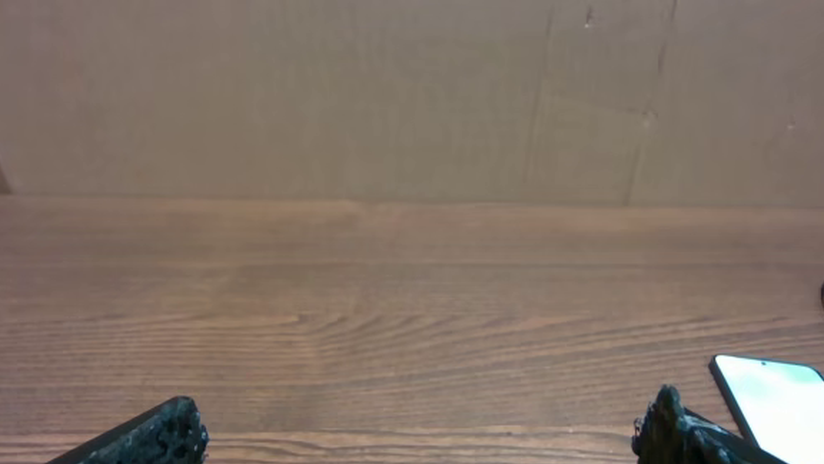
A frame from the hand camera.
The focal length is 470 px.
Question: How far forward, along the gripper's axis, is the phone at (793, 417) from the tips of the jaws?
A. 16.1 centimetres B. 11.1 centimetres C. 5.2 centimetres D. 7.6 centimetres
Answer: A. 16.1 centimetres

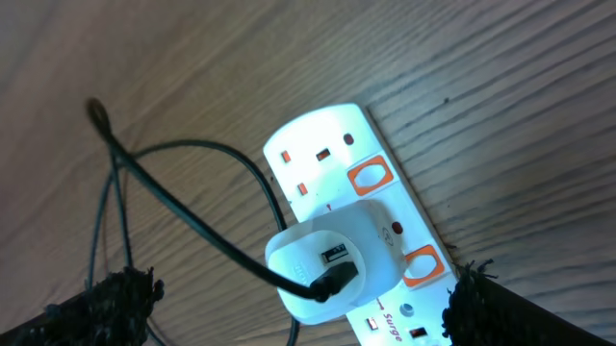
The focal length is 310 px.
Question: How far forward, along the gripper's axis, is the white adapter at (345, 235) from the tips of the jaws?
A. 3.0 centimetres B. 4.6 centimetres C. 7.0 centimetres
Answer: B. 4.6 centimetres

